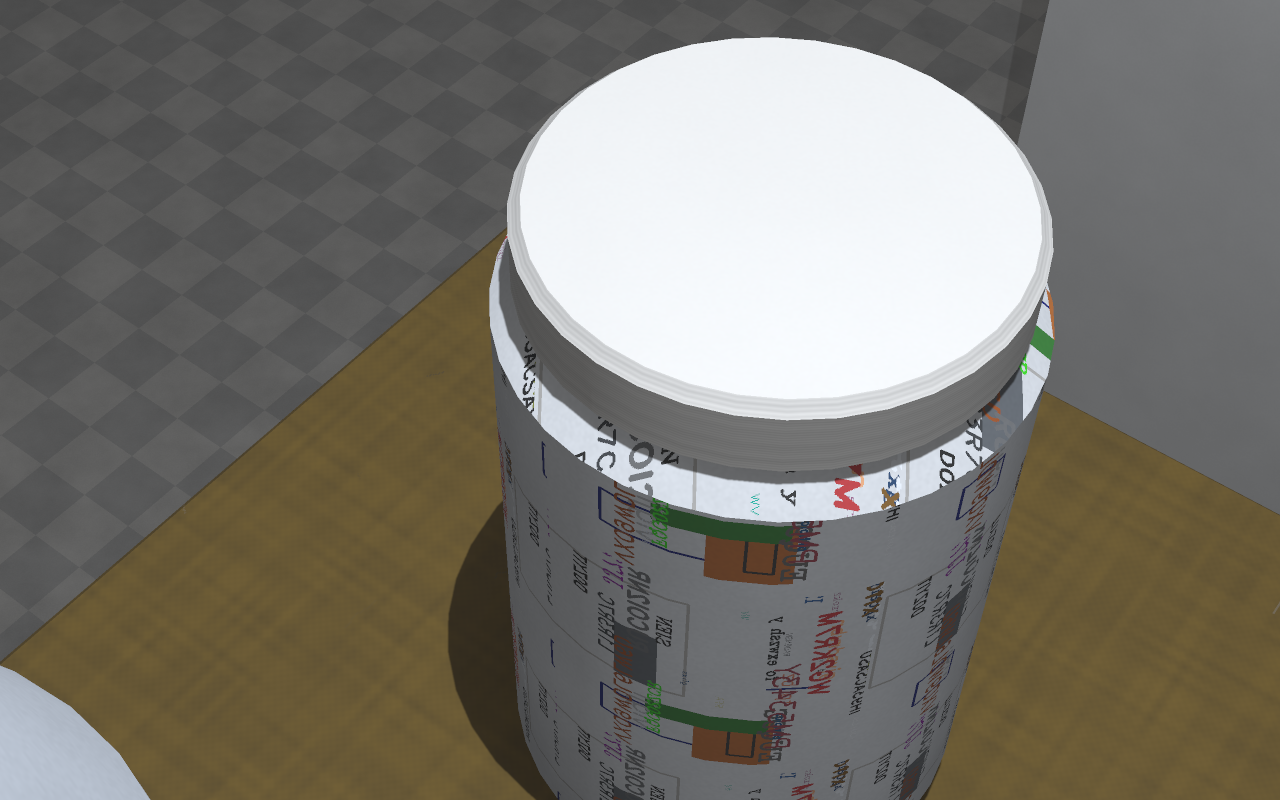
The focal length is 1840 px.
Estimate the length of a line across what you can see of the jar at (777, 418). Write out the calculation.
True span ≈ 8.1 cm
Endpoints: (497, 418), (1035, 418)
Apparent span = 1035 − 497 = 538 px
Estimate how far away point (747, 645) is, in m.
0.280
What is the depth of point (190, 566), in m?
0.393
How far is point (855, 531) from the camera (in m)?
0.260
